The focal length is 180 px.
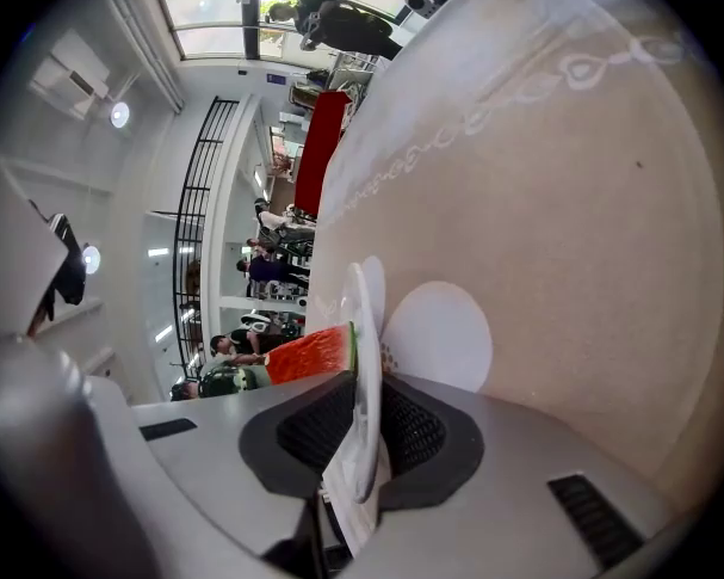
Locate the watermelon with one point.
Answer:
(313, 352)

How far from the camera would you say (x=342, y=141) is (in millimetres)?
276

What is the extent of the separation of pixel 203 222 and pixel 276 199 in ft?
9.091

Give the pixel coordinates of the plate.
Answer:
[366,332]

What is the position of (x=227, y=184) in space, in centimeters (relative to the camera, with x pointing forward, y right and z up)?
(316.9, -304.3, 234.8)

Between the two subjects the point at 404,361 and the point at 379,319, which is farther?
the point at 379,319

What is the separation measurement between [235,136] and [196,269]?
3.366m

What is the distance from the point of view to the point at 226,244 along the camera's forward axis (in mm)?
3861

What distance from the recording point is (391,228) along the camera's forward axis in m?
0.124

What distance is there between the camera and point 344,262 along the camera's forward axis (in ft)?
0.712

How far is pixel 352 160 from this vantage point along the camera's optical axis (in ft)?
0.722

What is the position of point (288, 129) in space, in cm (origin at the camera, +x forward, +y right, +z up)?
(370.3, -200.3, 429.7)

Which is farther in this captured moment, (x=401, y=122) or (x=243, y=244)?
(x=243, y=244)

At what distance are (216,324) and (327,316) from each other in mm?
5018

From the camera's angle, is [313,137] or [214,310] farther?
[214,310]

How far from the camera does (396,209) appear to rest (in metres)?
0.119

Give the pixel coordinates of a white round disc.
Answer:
[443, 337]

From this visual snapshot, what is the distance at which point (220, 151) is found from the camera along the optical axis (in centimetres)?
298.8

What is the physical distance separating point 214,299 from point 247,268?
1722mm

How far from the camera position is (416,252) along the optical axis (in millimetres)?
99
